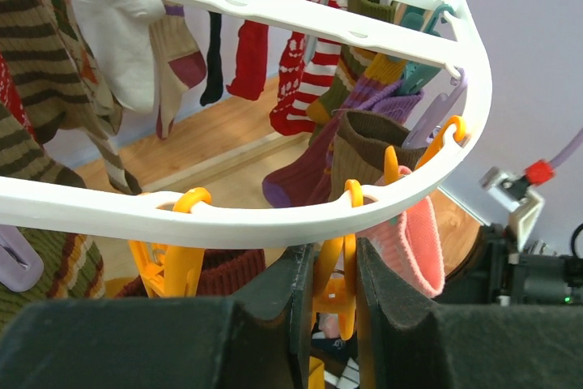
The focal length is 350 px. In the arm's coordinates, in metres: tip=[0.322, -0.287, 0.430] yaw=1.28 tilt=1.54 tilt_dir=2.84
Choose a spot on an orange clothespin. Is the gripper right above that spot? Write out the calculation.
Orange clothespin: pixel (334, 291)
Spot straight below the gripper: (335, 241)
Gap right in the picture ≈ 0.000 m
Gap up in the picture ≈ -0.022 m
Picture right, in the arm's axes = (cos(yaw), sin(yaw)) = (cos(1.28), sin(1.28)) = (0.287, 0.958)
Picture up, in the arm's axes = (-sin(yaw), cos(yaw)) = (-0.958, 0.287)
Move = gap right × picture right + gap up × picture up = 0.000 × (0.287, 0.958) + (-0.022) × (-0.958, 0.287) = (0.021, -0.006) m
Target = tip + move = (0.322, -0.287) + (0.021, -0.006) = (0.343, -0.293) m
Distance to move = √(0.021² + (-0.006)²) = 0.022 m
Lined up (within 0.02 m)? 0.022 ≥ 0.02, so no
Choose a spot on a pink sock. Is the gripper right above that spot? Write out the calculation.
Pink sock: pixel (403, 238)
Spot straight below the gripper: (335, 241)
Gap right in the picture ≈ 0.048 m
Gap up in the picture ≈ 0.030 m
Picture right, in the arm's axes = (cos(yaw), sin(yaw)) = (cos(1.28), sin(1.28)) = (0.287, 0.958)
Picture up, in the arm's axes = (-sin(yaw), cos(yaw)) = (-0.958, 0.287)
Move = gap right × picture right + gap up × picture up = 0.048 × (0.287, 0.958) + 0.030 × (-0.958, 0.287) = (-0.015, 0.055) m
Target = tip + move = (0.322, -0.287) + (-0.015, 0.055) = (0.307, -0.232) m
Distance to move = √((-0.015)² + 0.055²) = 0.057 m
Lined up (within 0.02 m)? 0.057 ≥ 0.02, so no
